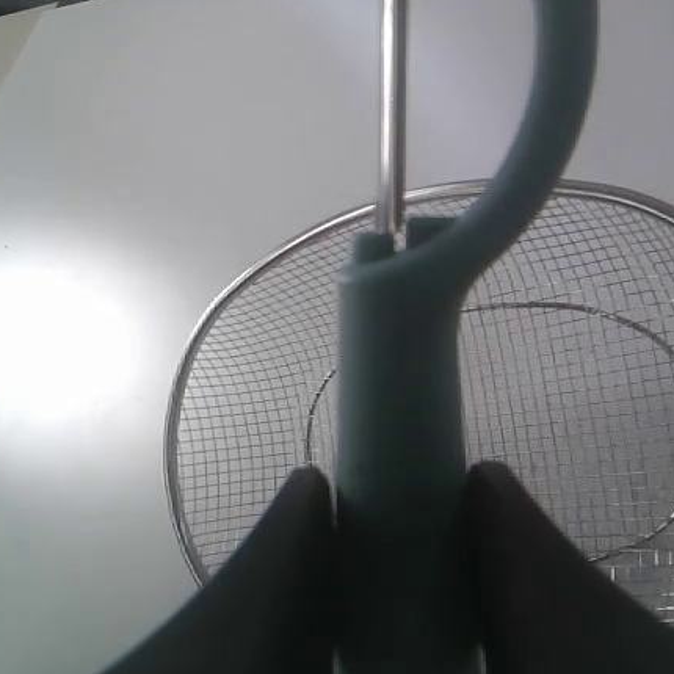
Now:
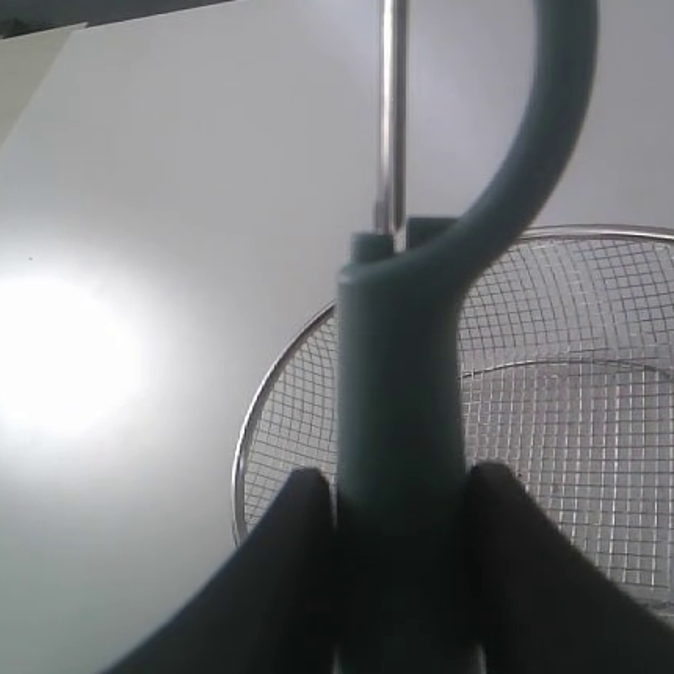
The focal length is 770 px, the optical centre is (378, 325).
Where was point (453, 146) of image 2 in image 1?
[420, 113]
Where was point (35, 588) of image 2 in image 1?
[19, 576]
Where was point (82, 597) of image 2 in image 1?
[65, 584]
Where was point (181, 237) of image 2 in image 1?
[153, 218]
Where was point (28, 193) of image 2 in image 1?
[3, 180]
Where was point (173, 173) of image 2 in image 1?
[143, 153]
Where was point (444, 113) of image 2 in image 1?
[410, 80]
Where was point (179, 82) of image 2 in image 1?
[148, 59]
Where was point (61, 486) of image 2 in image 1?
[42, 474]
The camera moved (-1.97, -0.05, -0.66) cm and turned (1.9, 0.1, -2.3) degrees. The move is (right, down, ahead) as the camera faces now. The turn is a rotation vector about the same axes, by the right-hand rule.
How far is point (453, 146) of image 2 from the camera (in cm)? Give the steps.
In image 1: (420, 113)
Lens distortion: small
With the camera's turn undone = (420, 113) rotated by (-1.9, -0.1, 2.3) degrees = (426, 142)
Parallax in x = 426 - 453 = -27 px
Pixels from centre = 426 - 378 = 48 px
Depth = (focal length · move right - pixels from centre · move ahead) / parallax = (770 · (-1.97) - 48 · (-0.66)) / (-27) = (-1516.9 - (-31.68)) / (-27) = -1485.22 / (-27) = 55.0 cm
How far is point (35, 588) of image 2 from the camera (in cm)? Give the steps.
In image 1: (19, 576)
Lens distortion: small
With the camera's turn undone = (19, 576) rotated by (-1.9, -0.1, 2.3) degrees = (3, 590)
Parallax in x = 3 - 35 = -32 px
Pixels from centre = 3 - 378 = -375 px
Depth = (focal length · move right - pixels from centre · move ahead) / parallax = (770 · (-1.97) - (-375) · (-0.66)) / (-32) = (-1516.9 - 247.5) / (-32) = -1764.4 / (-32) = 55.1 cm
